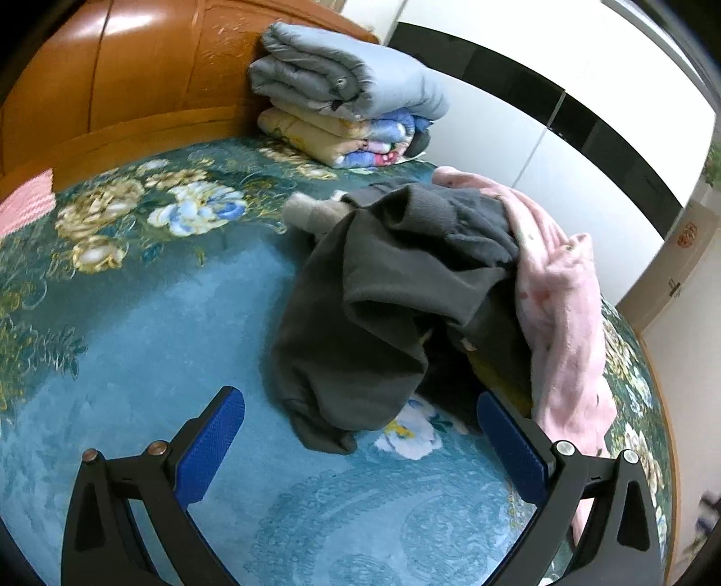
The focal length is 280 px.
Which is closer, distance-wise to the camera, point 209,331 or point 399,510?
point 399,510

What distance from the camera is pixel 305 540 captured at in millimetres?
177

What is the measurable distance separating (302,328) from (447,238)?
15.8cm

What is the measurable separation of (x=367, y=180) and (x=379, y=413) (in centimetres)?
72.8

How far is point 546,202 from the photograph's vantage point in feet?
4.053

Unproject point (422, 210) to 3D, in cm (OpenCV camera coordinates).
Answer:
(5.0, -8.0, 20.4)

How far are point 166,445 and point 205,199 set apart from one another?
0.542 meters

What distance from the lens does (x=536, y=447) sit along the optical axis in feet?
0.212

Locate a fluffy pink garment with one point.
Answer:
(559, 311)

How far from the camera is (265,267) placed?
388 millimetres

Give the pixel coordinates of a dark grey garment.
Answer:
(383,307)

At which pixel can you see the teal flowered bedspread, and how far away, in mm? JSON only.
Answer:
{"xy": [135, 325], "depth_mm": 250}

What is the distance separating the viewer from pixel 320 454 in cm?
23.9

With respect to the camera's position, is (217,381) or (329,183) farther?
(329,183)

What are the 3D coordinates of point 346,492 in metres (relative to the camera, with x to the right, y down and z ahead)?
(-0.012, 0.169, 0.220)

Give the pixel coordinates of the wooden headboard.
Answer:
(135, 81)

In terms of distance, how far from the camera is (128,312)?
25.4 cm

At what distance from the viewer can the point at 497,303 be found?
0.240 metres

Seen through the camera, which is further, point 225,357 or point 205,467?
point 225,357

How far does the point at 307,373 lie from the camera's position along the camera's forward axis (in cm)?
25.4

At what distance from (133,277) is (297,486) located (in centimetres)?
33.9
